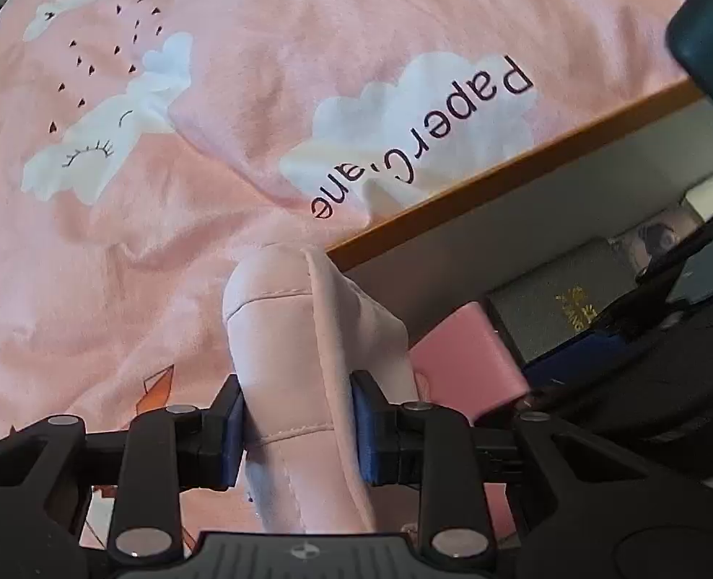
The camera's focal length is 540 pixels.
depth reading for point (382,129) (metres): 0.322
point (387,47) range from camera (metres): 0.311
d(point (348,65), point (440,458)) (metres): 0.289
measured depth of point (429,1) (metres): 0.307
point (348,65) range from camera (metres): 0.320
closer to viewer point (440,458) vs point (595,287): point (440,458)
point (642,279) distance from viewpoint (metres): 0.183
